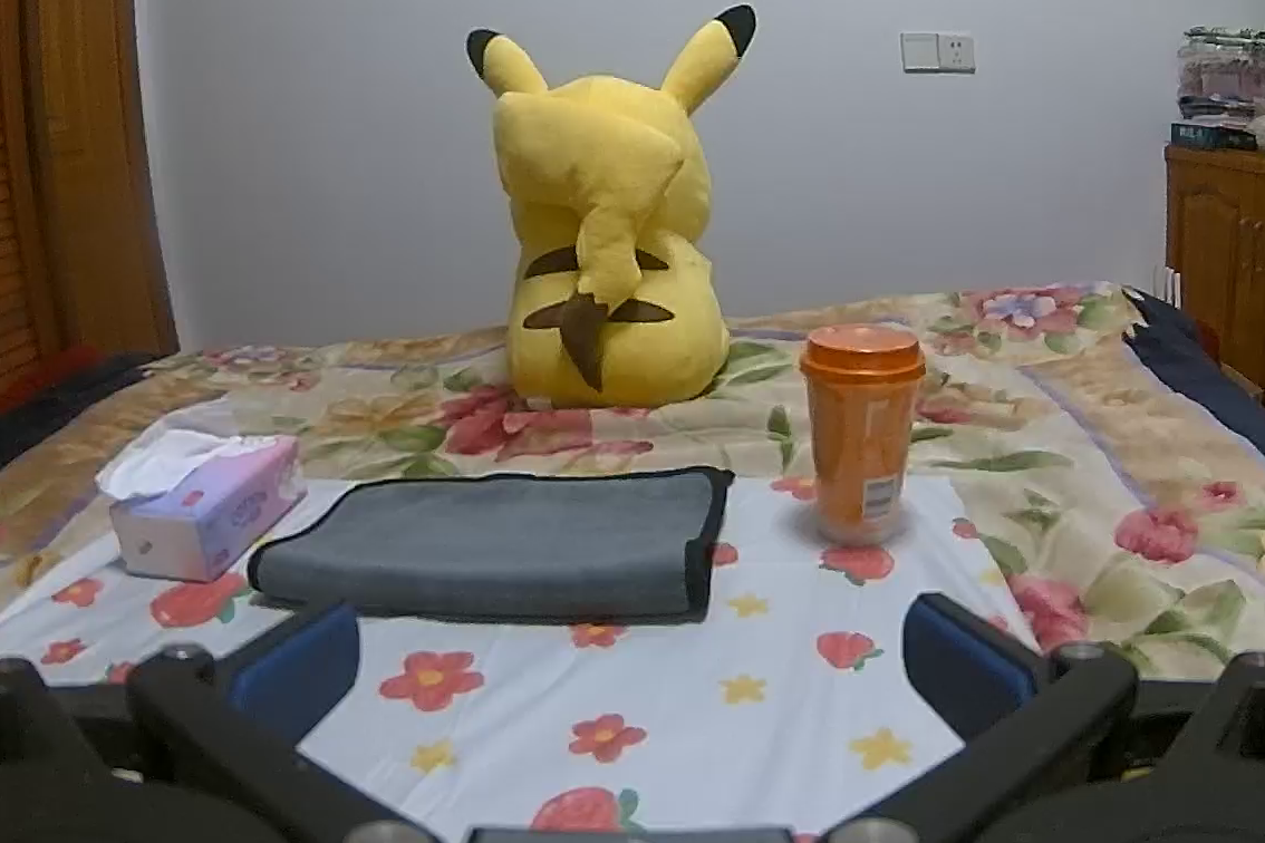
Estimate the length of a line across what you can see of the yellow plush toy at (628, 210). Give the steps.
Physical size ≈ 35.9 cm
Endpoints: (616, 78), (646, 404)
Size in the image = sqrt((646 - 616)^2 + (404 - 78)^2) = 327 px
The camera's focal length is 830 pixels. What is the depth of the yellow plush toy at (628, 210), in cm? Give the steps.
Distance = focal length * physical size / size in the image = 830 * 35.9 / 327 = 91.1 cm
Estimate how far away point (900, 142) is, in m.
1.730
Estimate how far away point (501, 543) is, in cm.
54.8
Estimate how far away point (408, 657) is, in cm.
44.8
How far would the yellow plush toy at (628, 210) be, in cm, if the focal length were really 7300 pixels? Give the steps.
Distance = focal length * physical size / size in the image = 7300 * 35.9 / 327 = 801.4 cm
